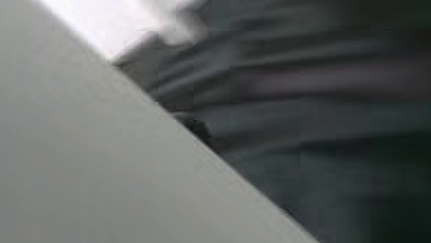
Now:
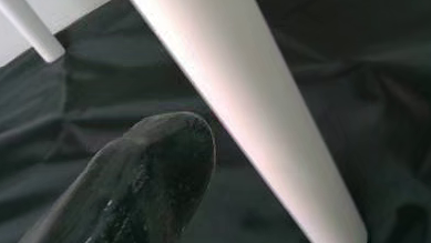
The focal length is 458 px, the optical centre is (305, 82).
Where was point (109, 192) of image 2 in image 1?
on the gripper
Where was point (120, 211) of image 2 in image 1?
on the gripper
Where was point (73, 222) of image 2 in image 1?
on the gripper
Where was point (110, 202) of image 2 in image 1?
on the gripper
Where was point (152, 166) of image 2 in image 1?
on the gripper
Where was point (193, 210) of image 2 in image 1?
on the gripper
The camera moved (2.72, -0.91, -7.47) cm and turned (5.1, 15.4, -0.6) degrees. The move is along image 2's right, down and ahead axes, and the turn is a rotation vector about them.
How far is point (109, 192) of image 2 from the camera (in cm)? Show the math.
In image 1: it moves with the camera, so can't triangulate
Depth ≈ 6.5 cm
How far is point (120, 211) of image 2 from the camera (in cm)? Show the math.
In image 1: it moves with the camera, so can't triangulate
Depth ≈ 6.4 cm
